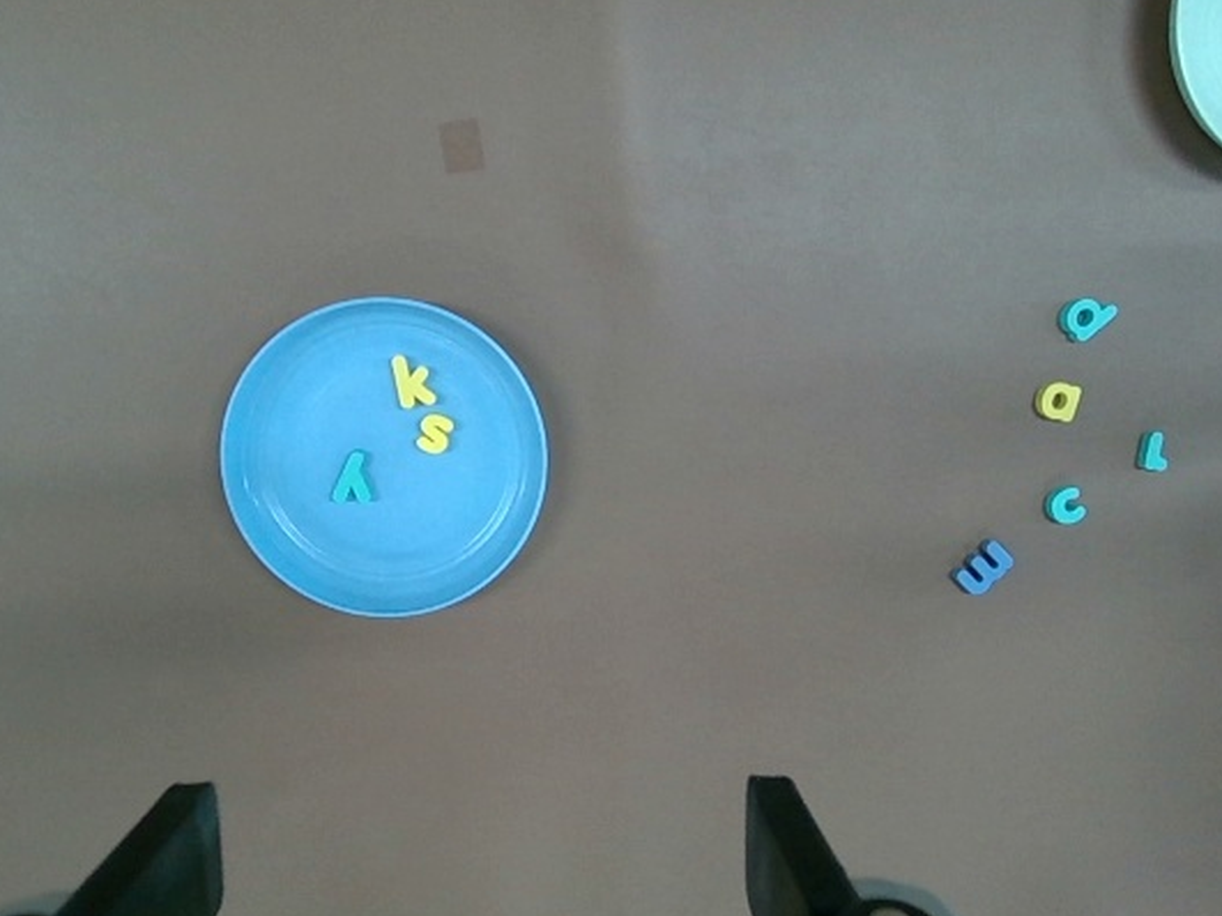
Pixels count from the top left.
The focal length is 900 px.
> How much is the width of the blue plate @ 385,484?
Approx. 19.7 cm.
> How far is the blue plate @ 385,484 from me, looking through this camera?
Approx. 56.5 cm.
